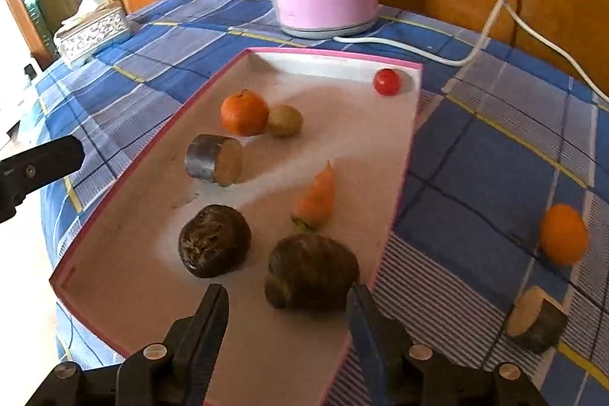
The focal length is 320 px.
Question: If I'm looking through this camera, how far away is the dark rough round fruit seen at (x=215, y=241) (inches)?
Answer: Roughly 6.8 inches.

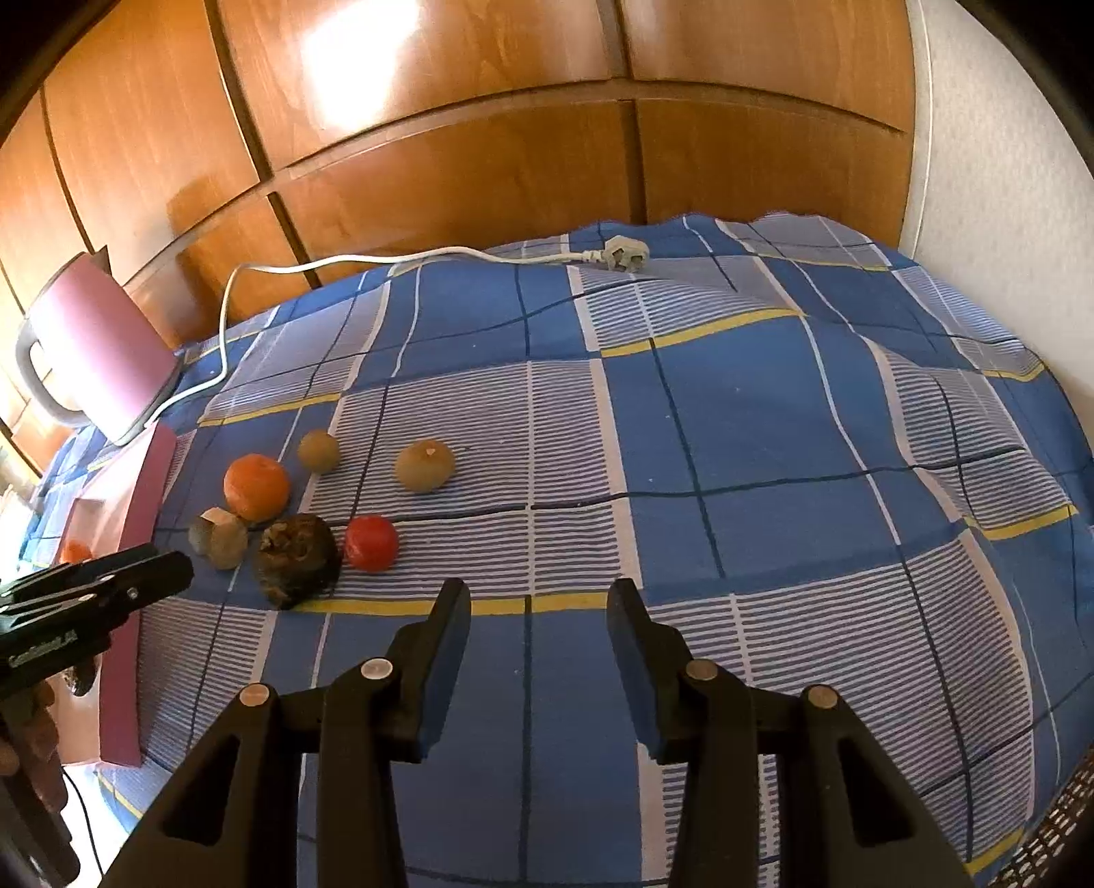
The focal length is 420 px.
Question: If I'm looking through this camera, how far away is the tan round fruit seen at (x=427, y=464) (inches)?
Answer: Roughly 7.6 inches.

